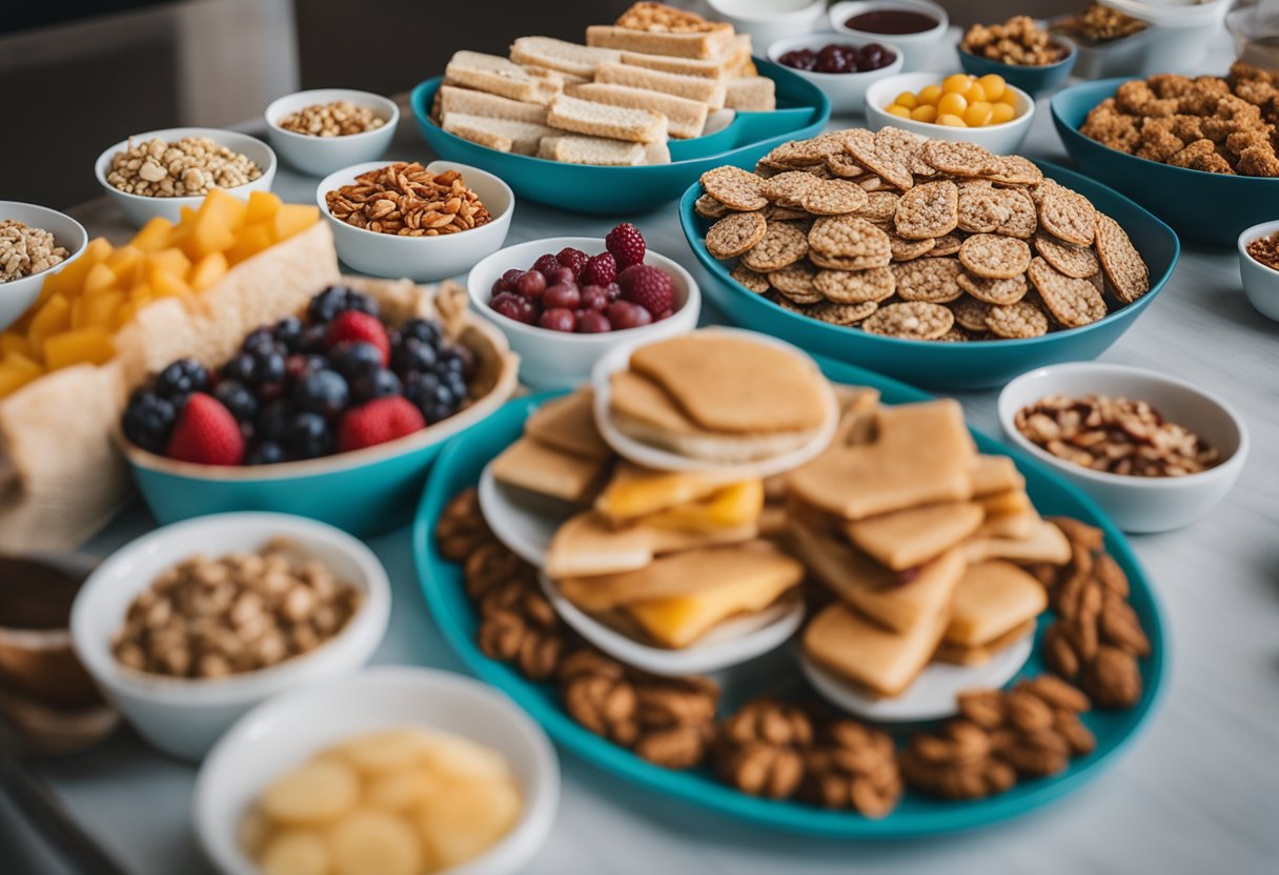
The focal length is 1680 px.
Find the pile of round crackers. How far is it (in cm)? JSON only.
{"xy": [918, 240], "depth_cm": 90.4}
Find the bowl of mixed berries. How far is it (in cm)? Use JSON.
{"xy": [320, 408], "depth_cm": 71.8}
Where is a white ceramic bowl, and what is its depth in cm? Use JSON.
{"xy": [235, 695], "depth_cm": 61.0}
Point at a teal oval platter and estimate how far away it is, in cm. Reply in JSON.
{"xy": [699, 780], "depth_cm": 62.6}
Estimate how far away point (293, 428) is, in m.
0.713
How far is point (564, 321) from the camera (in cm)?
84.5
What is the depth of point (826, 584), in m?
0.673
